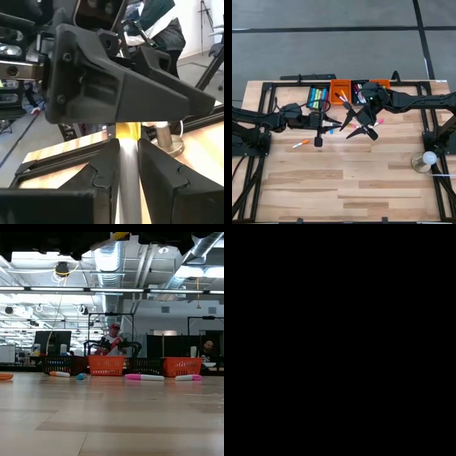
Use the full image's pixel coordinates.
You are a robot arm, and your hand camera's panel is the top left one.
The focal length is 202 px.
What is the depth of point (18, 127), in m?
4.029
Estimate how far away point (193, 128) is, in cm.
61.2
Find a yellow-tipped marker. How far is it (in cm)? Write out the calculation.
Location: (127, 132)
Opposite edges: (116, 130), (140, 131)
Span in the image = √((140 - 116)² + (131 - 130)²) = 24 px
Real span ≈ 1.3 cm
Depth = focal length × real span / span in the image = 202 × 1.3 / 24 = 10.9 cm
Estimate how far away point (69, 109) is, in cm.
12.5
